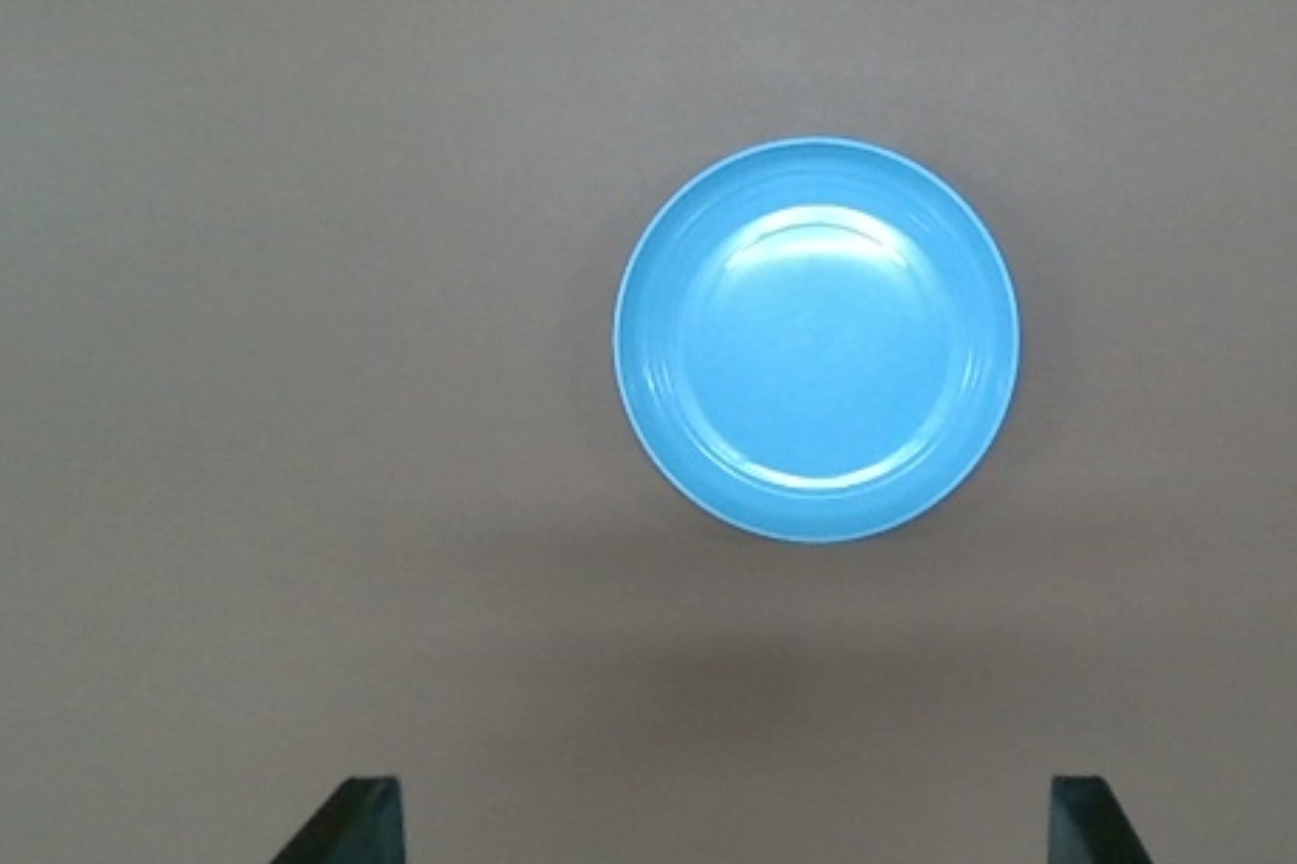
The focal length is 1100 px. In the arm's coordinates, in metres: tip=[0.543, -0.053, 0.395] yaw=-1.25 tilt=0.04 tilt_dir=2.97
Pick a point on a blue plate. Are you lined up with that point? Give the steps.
Blue plate: at (819, 301)
Spot straight below the gripper: (794, 411)
Error right in the image ≈ 0.014 m
Error up in the image ≈ 0.055 m
Image right, in the arm's axes = (cos(yaw), sin(yaw)) = (cos(-1.25), sin(-1.25)) = (0.315, -0.949)
Image up, in the arm's axes = (-sin(yaw), cos(yaw)) = (0.949, 0.315)
Move = error right × image right + error up × image up = 0.014 × (0.315, -0.949) + 0.055 × (0.949, 0.315) = (0.057, 0.004) m
Goal = tip + move = (0.543, -0.053) + (0.057, 0.004) = (0.600, -0.049) m
Distance to move = √(0.057² + 0.004²) = 0.057 m
Lined up (within 0.02 m)? 0.057 ≥ 0.02, so no
